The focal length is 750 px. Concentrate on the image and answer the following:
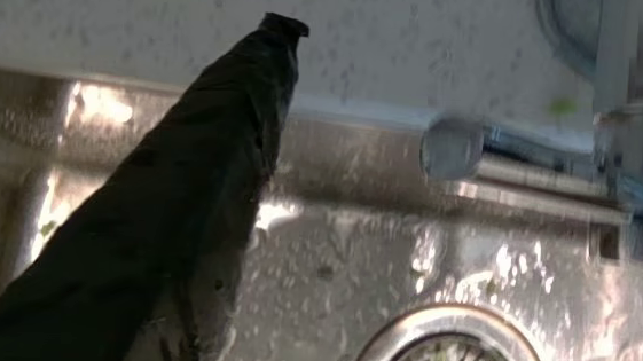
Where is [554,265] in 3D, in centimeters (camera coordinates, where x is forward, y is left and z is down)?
(39.9, -12.7, 4.7)

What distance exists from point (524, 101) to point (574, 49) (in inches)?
0.82

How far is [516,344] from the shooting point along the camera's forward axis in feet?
1.309

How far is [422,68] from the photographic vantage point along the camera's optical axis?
212 millimetres

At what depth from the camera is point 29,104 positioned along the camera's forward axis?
266 mm

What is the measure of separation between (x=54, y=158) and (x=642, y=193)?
30.8cm

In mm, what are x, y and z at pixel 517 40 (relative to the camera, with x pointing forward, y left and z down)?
(210, -57, -41)

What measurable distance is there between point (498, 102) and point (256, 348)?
239mm

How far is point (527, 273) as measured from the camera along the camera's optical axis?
400 mm

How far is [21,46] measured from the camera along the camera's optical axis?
0.220 m

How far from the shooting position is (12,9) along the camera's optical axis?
0.722 ft

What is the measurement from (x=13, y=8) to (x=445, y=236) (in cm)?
24.9

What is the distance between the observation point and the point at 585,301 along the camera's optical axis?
0.398 m

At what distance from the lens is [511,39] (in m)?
0.210

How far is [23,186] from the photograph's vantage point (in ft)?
1.307

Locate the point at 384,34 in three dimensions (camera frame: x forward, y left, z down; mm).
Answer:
(213, -18, -42)
